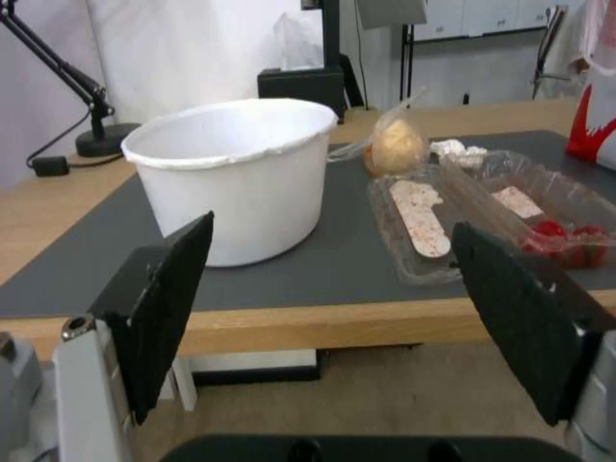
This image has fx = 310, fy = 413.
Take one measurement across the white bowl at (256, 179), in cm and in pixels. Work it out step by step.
Actual span ≈ 17.6 cm
Edges: (147, 196), (325, 170)
Span in pixels = √((325 - 147)² + (196 - 170)²) = 180 px
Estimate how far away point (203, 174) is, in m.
0.258
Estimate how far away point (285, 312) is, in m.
0.263
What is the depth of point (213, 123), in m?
0.432
